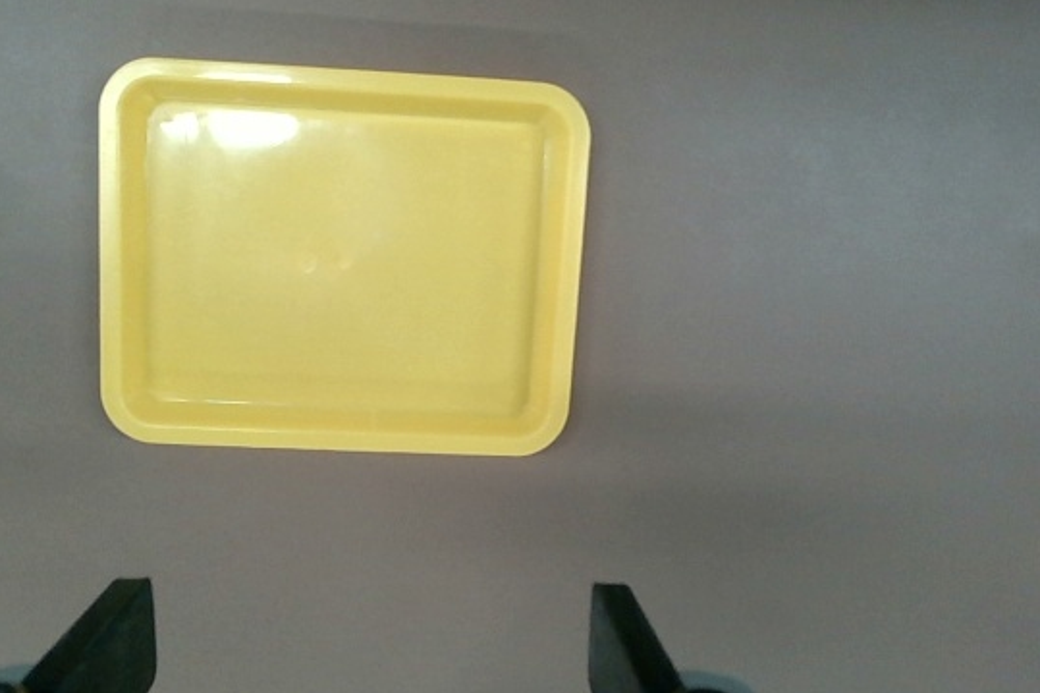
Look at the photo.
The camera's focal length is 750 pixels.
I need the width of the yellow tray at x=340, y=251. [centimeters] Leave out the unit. 33.1
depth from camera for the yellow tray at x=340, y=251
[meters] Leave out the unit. 0.544
